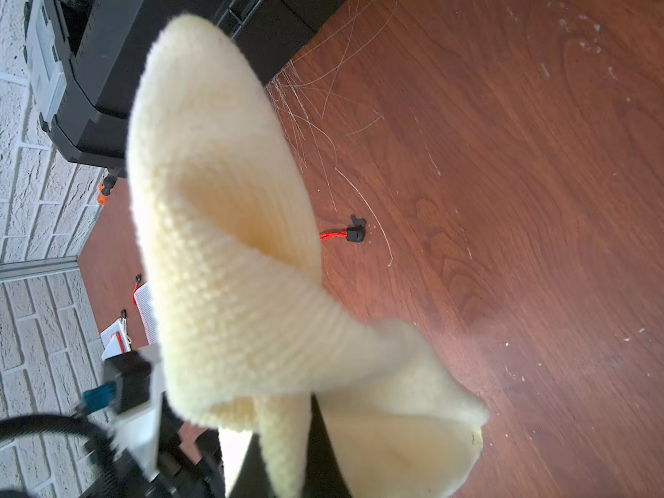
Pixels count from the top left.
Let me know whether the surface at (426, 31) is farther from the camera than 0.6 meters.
No.
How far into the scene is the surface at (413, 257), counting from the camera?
~0.282 meters.
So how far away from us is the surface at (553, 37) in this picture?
~0.216 meters.
